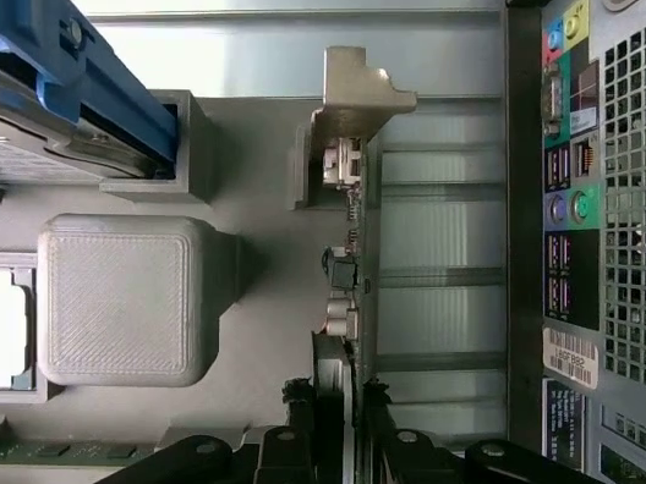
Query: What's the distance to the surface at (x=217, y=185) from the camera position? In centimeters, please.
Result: It's roughly 21.6cm from the lens.
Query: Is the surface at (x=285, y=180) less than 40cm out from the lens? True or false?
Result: true
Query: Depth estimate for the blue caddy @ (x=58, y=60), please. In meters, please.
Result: About 0.085m.
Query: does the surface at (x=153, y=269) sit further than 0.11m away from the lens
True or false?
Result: false
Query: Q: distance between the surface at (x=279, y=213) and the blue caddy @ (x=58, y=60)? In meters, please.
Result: 0.137m or so.
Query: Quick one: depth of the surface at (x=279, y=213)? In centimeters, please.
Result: Roughly 21.8cm from the viewpoint.
